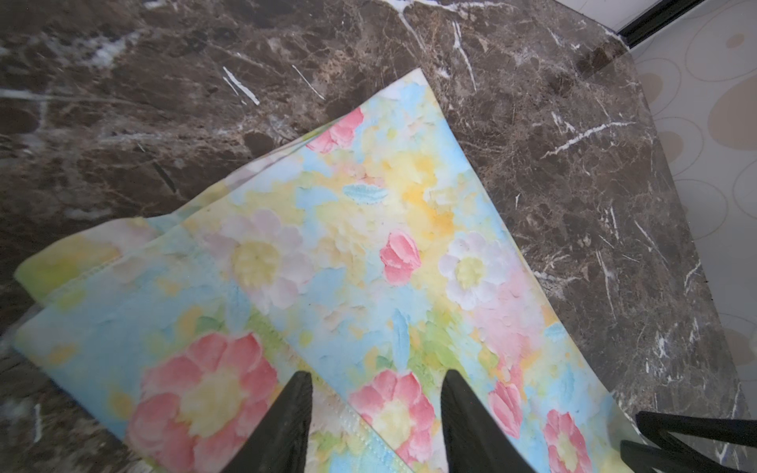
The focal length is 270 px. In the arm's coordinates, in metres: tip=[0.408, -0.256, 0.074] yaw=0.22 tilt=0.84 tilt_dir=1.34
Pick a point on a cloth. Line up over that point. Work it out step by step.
Cloth: pixel (343, 265)
Going straight down, the gripper lands at: (325, 363)
Error right in the image ~ 0.007 m
Error up in the image ~ 0.051 m
Image right, in the arm's axes = (cos(yaw), sin(yaw)) = (cos(0.22), sin(0.22)) = (0.976, 0.218)
Image up, in the arm's axes = (-sin(yaw), cos(yaw)) = (-0.218, 0.976)
Move = error right * image right + error up * image up = 0.007 * (0.976, 0.218) + 0.051 * (-0.218, 0.976) = (-0.004, 0.051) m
New position = tip + move = (0.408, -0.256) + (-0.004, 0.051) = (0.404, -0.205) m
Distance to move = sqrt((-0.004)**2 + 0.051**2) = 0.051 m
Lined up before moving (within 0.02 m)? 0.051 >= 0.02, so no
